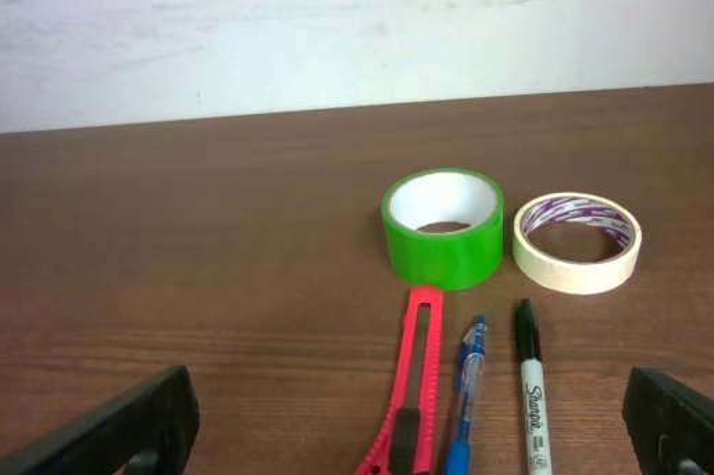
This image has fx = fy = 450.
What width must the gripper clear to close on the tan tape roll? 87 mm
